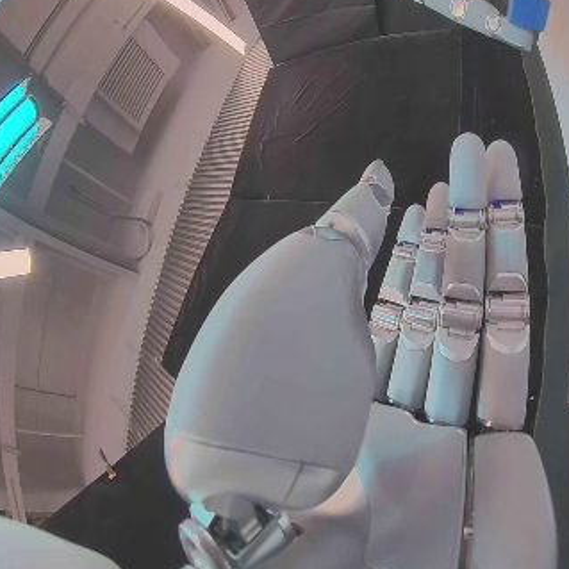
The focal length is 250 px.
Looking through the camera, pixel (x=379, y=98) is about 33 in away.
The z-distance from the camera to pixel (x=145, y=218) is 71 in.
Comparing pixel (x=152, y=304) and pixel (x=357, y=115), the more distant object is pixel (x=152, y=304).
